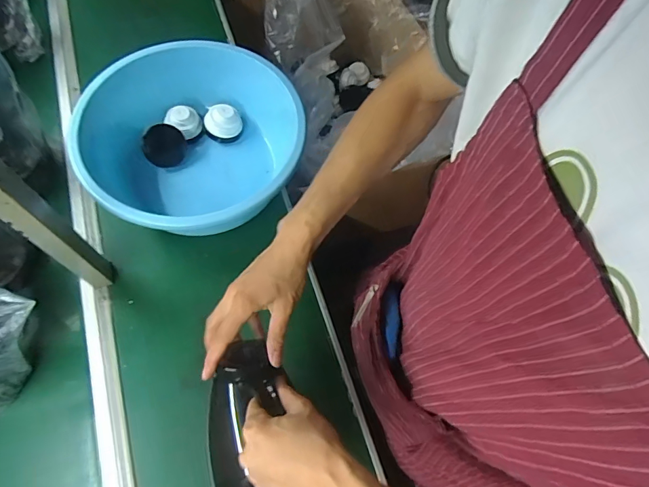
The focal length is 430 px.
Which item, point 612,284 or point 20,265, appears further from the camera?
point 20,265

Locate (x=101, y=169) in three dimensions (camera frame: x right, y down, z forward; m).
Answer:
(-0.381, -0.126, 0.719)

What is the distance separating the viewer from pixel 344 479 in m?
0.352

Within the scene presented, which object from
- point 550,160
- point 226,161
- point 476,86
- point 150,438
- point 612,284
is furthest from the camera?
point 226,161

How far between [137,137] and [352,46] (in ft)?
2.271

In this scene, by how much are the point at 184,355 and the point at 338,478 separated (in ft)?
1.280

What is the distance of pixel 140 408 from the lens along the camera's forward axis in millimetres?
620

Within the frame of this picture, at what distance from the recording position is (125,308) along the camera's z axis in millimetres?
677

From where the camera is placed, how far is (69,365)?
0.672m

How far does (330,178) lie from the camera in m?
0.454

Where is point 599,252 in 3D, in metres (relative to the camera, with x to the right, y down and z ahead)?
(0.139, 0.005, 0.218)

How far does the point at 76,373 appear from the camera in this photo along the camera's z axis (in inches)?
26.36

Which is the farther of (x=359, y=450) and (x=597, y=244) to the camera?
(x=359, y=450)

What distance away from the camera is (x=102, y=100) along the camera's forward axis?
2.349 feet

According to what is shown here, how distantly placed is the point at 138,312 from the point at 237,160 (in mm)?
325

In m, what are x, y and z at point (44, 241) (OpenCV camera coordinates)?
(-0.348, -0.003, 0.521)

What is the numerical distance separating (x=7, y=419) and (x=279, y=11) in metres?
0.988

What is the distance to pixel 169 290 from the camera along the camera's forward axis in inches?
27.75

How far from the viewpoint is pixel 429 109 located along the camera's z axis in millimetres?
443

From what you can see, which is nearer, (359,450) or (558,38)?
(558,38)

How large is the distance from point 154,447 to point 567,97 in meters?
0.651

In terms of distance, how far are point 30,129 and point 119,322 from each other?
1.228 ft

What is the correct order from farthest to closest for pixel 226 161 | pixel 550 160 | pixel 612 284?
pixel 226 161, pixel 550 160, pixel 612 284
